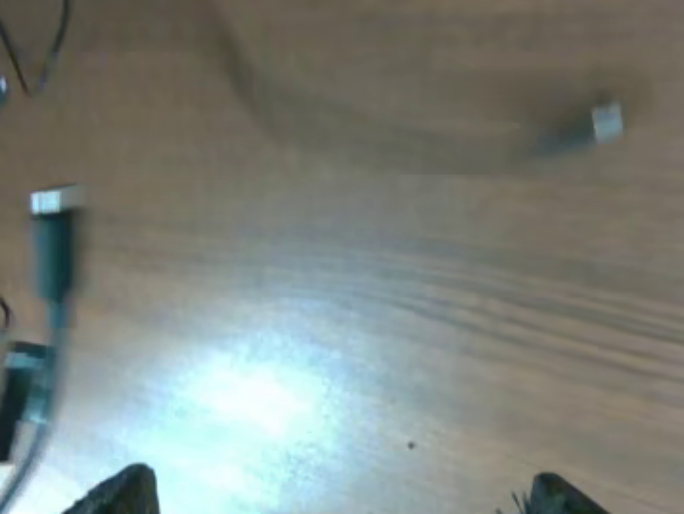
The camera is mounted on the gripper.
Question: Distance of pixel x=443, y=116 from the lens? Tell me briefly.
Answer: From the lens, pixel x=443, y=116 is about 31.8 cm away.

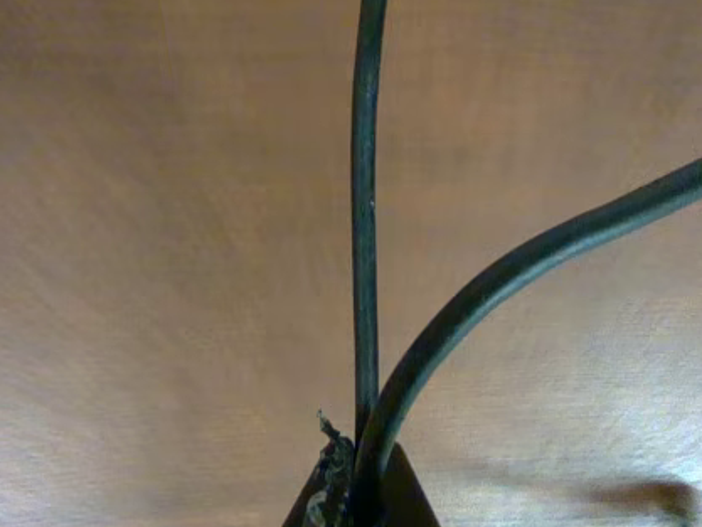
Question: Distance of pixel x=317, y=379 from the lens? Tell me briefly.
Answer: From the lens, pixel x=317, y=379 is about 18.7 cm away.

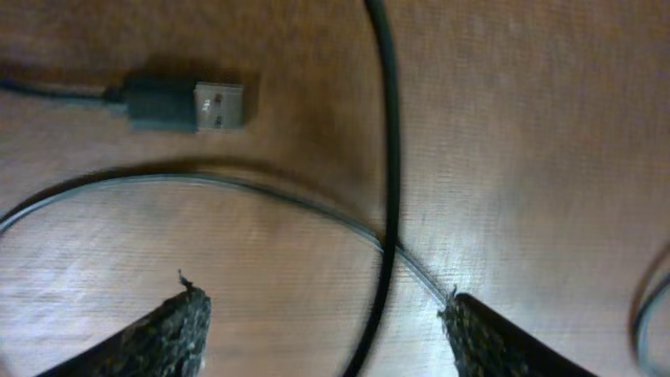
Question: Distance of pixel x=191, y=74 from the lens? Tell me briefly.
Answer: From the lens, pixel x=191, y=74 is about 9.6 cm away.

